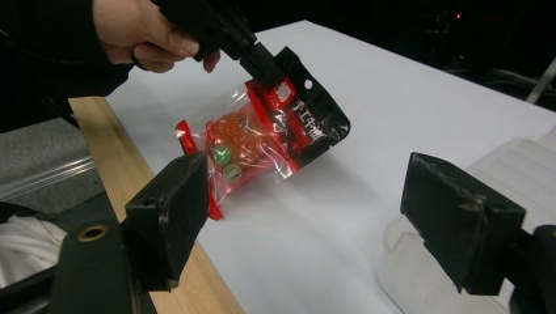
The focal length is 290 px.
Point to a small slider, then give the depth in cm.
I don't see a small slider.
Point to the tray, then give the depth in cm.
(518, 162), 24 centimetres
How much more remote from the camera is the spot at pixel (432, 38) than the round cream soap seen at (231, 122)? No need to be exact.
I'd need a view that shows the round cream soap, and this one doesn't.
